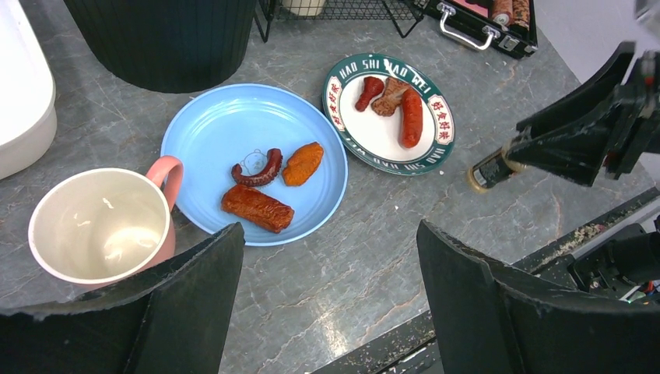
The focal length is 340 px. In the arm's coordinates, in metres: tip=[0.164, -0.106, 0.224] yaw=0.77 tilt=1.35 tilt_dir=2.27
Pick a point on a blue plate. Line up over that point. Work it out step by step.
Blue plate: pixel (233, 136)
Spot straight below the gripper: (269, 300)
Gap right in the image: about -0.056 m
Gap up in the image: about 0.178 m
Image right, in the arm's axes = (cos(yaw), sin(yaw)) = (cos(0.77), sin(0.77)) = (0.718, 0.696)
Image up, in the arm's axes = (-sin(yaw), cos(yaw)) = (-0.696, 0.718)
Move = gap right * image right + gap up * image up = -0.056 * (0.718, 0.696) + 0.178 * (-0.696, 0.718) = (-0.164, 0.089) m
Target = tip + move = (0.164, -0.106) + (-0.164, 0.089) = (0.000, -0.017) m
Length of the move = sqrt((-0.164)^2 + 0.089^2) = 0.187 m
Lined up already (within 0.02 m)? 0.187 >= 0.02, so no
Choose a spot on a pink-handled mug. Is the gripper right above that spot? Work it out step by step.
Pink-handled mug: pixel (93, 226)
Spot straight below the gripper: (269, 300)
Gap right in the image: about -0.150 m
Gap up in the image: about 0.044 m
Image right, in the arm's axes = (cos(yaw), sin(yaw)) = (cos(0.77), sin(0.77)) = (0.718, 0.696)
Image up, in the arm's axes = (-sin(yaw), cos(yaw)) = (-0.696, 0.718)
Move = gap right * image right + gap up * image up = -0.150 * (0.718, 0.696) + 0.044 * (-0.696, 0.718) = (-0.138, -0.073) m
Target = tip + move = (0.164, -0.106) + (-0.138, -0.073) = (0.026, -0.179) m
Length of the move = sqrt((-0.138)^2 + (-0.073)^2) = 0.156 m
Lined up (within 0.02 m)? 0.156 >= 0.02, so no
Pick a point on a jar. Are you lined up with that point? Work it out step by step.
Jar: pixel (489, 170)
Spot straight below the gripper: (269, 300)
Gap right in the image: about 0.239 m
Gap up in the image: about 0.146 m
Image right, in the arm's axes = (cos(yaw), sin(yaw)) = (cos(0.77), sin(0.77)) = (0.718, 0.696)
Image up, in the arm's axes = (-sin(yaw), cos(yaw)) = (-0.696, 0.718)
Move = gap right * image right + gap up * image up = 0.239 * (0.718, 0.696) + 0.146 * (-0.696, 0.718) = (0.070, 0.271) m
Target = tip + move = (0.164, -0.106) + (0.070, 0.271) = (0.234, 0.165) m
Length of the move = sqrt(0.070^2 + 0.271^2) = 0.280 m
Lined up (within 0.02 m)? 0.280 >= 0.02, so no
